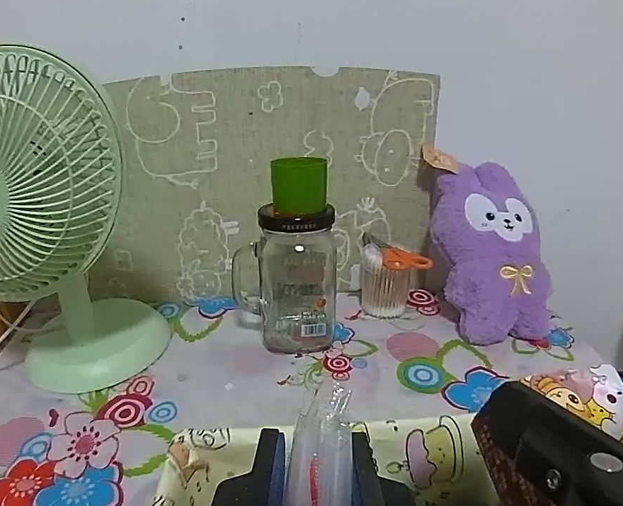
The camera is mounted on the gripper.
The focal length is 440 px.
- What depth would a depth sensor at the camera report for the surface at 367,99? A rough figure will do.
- ~49 centimeters.
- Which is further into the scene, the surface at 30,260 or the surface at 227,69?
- The surface at 227,69.
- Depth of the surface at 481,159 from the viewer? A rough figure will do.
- ~53 centimeters.
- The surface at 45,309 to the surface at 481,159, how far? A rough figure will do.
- ~61 centimeters.
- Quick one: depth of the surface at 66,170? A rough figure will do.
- ~27 centimeters.
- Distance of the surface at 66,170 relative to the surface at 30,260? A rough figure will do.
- ~8 centimeters.
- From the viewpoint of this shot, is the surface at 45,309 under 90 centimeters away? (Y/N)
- Y.
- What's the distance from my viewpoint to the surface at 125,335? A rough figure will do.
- ~42 centimeters.
